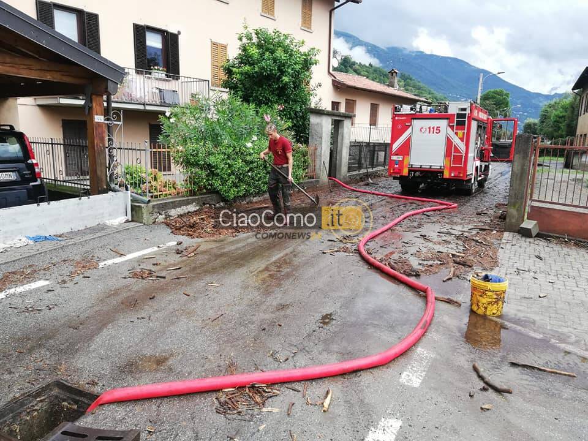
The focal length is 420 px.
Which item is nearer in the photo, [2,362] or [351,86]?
[2,362]

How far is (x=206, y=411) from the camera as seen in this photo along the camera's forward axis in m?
2.92

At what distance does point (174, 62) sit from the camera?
16531 mm

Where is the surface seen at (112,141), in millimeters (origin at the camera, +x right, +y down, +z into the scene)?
(-3533, -1543, 8148)

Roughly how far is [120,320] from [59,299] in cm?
99

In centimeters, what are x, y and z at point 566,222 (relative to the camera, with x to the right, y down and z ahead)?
(506, 3, 779)

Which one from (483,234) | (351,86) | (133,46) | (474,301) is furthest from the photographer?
(351,86)

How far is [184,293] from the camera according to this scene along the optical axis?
16.3ft

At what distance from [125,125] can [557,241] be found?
14.6 m

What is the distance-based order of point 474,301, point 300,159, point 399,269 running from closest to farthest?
1. point 474,301
2. point 399,269
3. point 300,159

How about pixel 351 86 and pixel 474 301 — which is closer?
pixel 474 301

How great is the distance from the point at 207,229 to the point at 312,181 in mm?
6318

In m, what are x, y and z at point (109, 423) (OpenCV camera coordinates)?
(-1.22, 1.35, 2.78)

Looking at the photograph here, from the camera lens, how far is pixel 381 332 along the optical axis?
13.6ft

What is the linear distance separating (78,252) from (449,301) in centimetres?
526

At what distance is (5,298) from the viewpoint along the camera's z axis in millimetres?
4621

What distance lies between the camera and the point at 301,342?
154 inches

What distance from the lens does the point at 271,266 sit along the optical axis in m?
6.05

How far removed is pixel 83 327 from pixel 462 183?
39.0ft

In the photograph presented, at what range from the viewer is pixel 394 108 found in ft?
44.5

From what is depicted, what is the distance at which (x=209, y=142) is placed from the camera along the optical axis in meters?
9.30

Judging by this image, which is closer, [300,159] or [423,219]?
[423,219]

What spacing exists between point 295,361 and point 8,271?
4.15 meters
